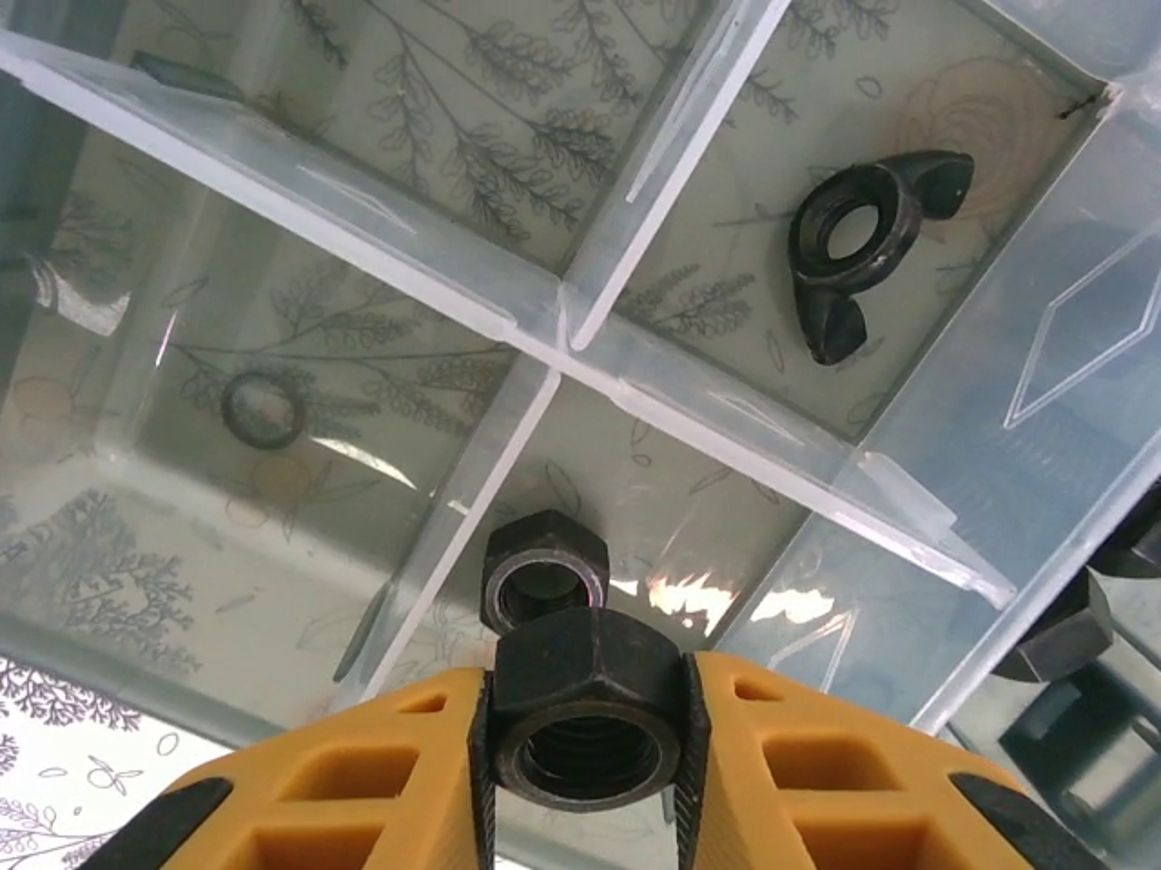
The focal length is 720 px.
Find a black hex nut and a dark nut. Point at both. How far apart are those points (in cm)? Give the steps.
Black hex nut: pixel (1071, 635), depth ≈ 12.7 cm
Dark nut: pixel (586, 684), depth ≈ 8.6 cm
Difference in the image plane ≈ 8.8 cm
Depth difference = 12.7 - 8.6 = 4.1 cm
Total distance = √(difference in the image plane² + depth difference²) = √(8.8² + 4.1²) = 9.7 cm
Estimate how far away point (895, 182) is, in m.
0.109
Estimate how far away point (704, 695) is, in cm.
7.9
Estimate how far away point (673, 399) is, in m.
0.082
